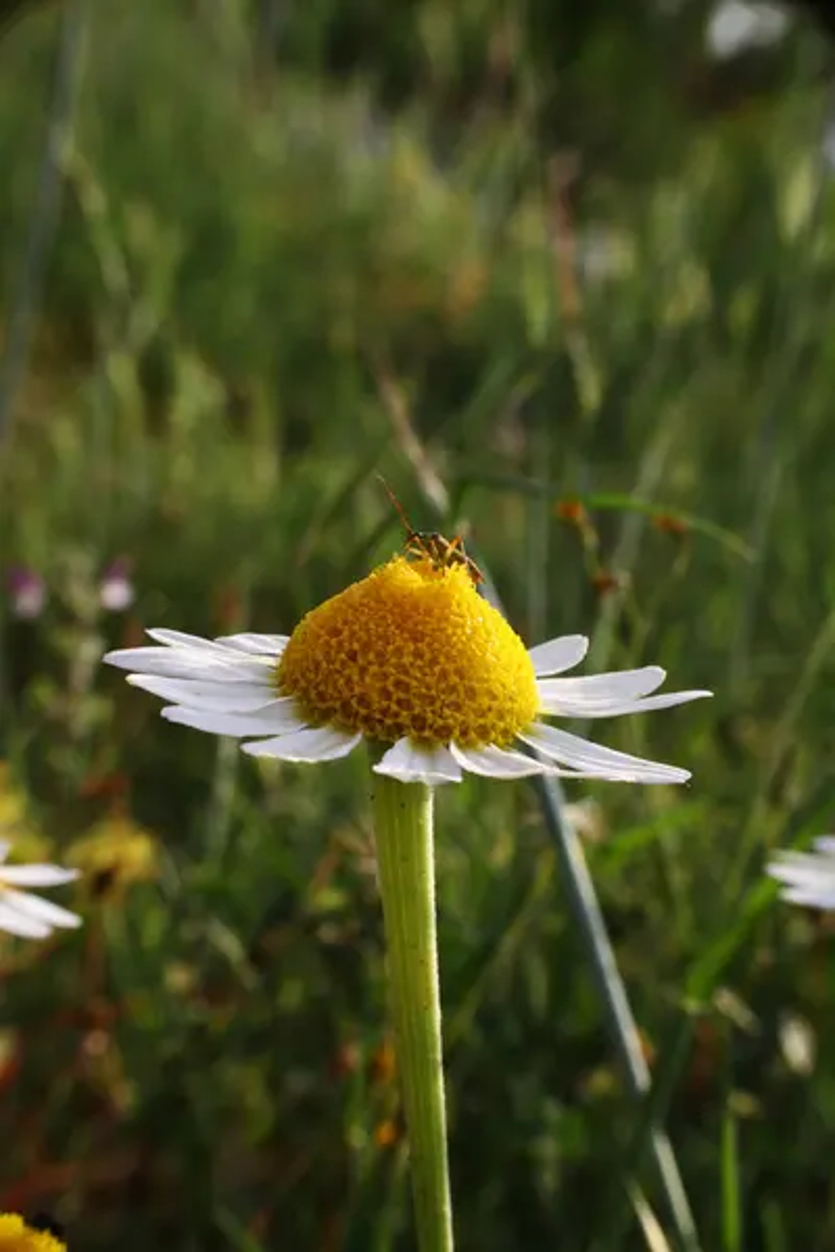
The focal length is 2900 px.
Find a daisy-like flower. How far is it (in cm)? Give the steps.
Pixel: (401, 685)
Edge pixels: (109, 660), (710, 693)
Size in the image = √((710 - 109)² + (693 - 660)²) = 602 px
Actual size ≈ 2.9 cm
Distance from the camera = focal length · actual size / size in the image = 2900 · 2.9 / 602 = 14.0 cm
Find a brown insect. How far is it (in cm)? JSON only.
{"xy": [433, 543], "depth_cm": 15.4}
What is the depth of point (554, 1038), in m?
0.201
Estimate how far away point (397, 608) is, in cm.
14.1
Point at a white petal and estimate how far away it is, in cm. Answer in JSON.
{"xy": [618, 704], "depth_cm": 14.5}
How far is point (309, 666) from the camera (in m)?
0.140
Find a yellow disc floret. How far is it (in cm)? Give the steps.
Pixel: (412, 660)
Edge pixels: (289, 643), (535, 681)
Size in the image = √((535 - 289)² + (681 - 643)²) = 249 px
Actual size ≈ 1.2 cm
Distance from the camera = focal length · actual size / size in the image = 2900 · 1.2 / 249 = 14.0 cm
